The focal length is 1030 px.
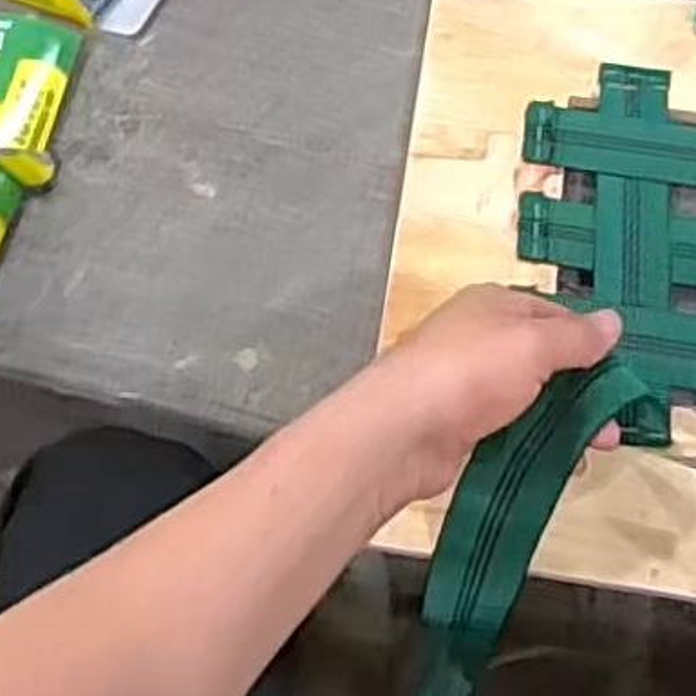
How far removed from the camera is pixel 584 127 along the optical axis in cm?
64.5

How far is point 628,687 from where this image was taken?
101.4 centimetres

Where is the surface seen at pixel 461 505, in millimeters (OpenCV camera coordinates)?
(59, 77, 538)

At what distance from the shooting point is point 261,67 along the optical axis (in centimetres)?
69.1

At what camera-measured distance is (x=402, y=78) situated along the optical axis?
684mm

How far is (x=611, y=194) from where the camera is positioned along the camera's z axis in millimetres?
630

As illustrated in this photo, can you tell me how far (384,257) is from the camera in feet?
2.07

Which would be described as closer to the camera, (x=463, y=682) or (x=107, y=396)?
(x=107, y=396)

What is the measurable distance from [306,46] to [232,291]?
19.2 cm

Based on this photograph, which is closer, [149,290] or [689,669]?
[149,290]

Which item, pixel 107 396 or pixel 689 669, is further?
pixel 689 669

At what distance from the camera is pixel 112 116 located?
676mm

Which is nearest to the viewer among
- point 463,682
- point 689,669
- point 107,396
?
point 107,396

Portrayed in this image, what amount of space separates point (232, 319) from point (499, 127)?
0.679 feet

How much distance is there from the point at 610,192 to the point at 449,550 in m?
0.24

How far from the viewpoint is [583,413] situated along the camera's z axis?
0.48 m

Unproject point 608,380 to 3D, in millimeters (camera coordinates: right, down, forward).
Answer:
(124, 15, 488)

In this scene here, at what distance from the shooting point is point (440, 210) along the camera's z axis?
0.63 meters

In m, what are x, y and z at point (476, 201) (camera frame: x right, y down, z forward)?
(0.080, -0.091, 0.627)

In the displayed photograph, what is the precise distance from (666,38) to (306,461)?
1.390 ft

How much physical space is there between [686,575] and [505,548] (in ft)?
0.32

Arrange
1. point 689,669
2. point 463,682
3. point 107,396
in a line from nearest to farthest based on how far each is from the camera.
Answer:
point 107,396 → point 463,682 → point 689,669

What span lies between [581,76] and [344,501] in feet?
1.21
